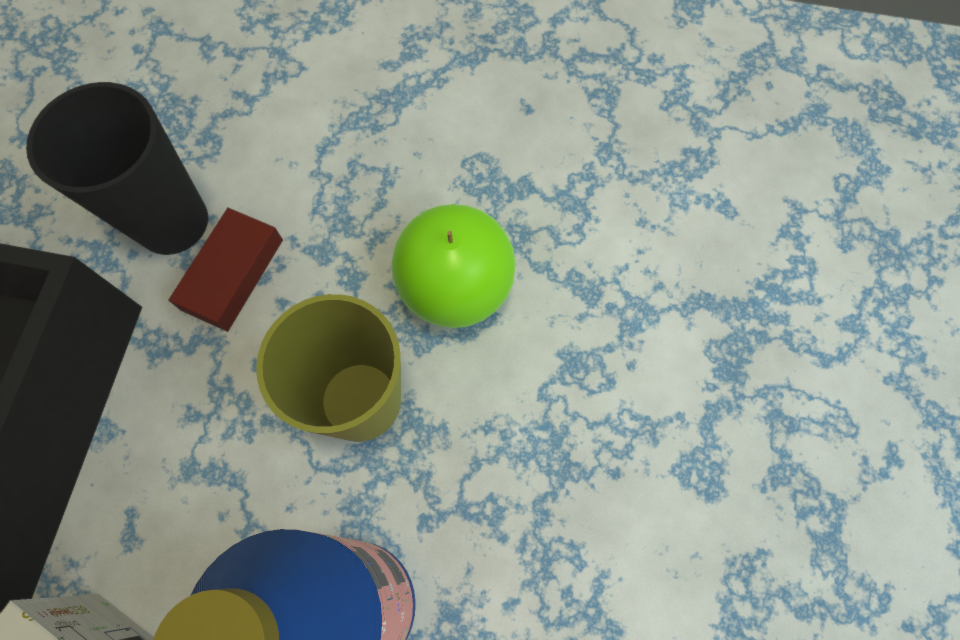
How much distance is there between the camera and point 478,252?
0.373m

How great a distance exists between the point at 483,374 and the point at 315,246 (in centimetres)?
13.7

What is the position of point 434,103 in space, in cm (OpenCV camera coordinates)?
(-3.1, -15.0, 48.0)

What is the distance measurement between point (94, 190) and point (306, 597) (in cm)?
24.6

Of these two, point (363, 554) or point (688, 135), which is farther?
point (688, 135)

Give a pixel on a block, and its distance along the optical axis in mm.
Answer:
(226, 269), 420 mm

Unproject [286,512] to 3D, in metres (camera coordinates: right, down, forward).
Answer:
(-0.109, 0.108, 0.391)

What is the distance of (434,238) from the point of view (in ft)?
1.227

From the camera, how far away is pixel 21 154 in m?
0.471

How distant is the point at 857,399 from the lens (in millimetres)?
407

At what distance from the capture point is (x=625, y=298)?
1.412ft

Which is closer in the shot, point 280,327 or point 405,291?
point 280,327

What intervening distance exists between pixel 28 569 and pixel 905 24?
0.657 metres

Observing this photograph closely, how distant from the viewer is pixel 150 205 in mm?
384

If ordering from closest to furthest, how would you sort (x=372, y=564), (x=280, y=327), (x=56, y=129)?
1. (x=372, y=564)
2. (x=280, y=327)
3. (x=56, y=129)

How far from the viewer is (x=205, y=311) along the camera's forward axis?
1.349 feet

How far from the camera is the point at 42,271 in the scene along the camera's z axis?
0.364 meters

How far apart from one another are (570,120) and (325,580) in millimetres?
349
